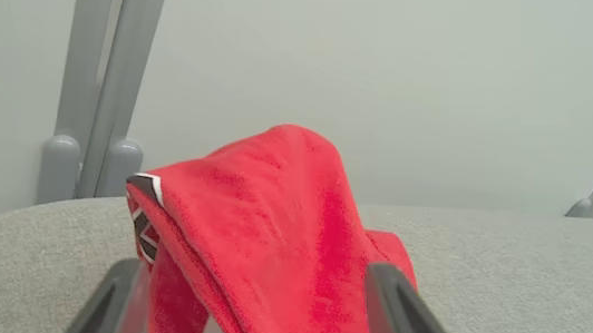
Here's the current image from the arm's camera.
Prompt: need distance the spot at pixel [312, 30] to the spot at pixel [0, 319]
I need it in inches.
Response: 18.7 inches

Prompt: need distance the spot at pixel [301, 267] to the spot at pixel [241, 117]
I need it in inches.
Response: 18.6 inches

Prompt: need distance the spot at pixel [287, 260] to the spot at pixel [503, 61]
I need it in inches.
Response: 26.9 inches

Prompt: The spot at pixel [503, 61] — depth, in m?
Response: 0.791 metres

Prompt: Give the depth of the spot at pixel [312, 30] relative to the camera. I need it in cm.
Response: 63.1 centimetres

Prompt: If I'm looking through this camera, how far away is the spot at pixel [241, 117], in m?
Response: 0.657 metres

